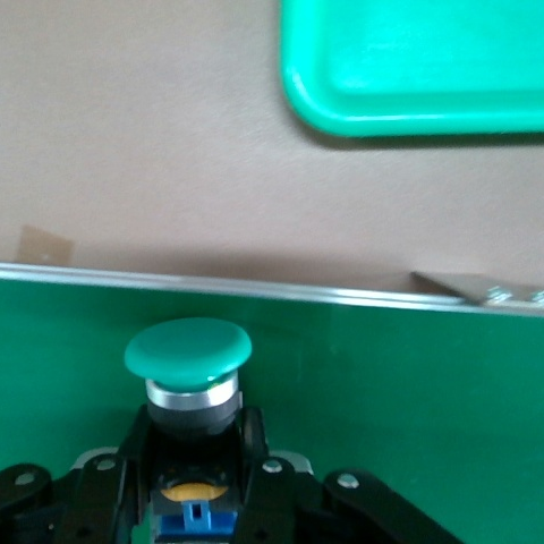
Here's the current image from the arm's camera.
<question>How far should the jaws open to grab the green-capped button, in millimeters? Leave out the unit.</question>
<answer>39</answer>
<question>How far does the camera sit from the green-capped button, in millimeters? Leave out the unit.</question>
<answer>133</answer>
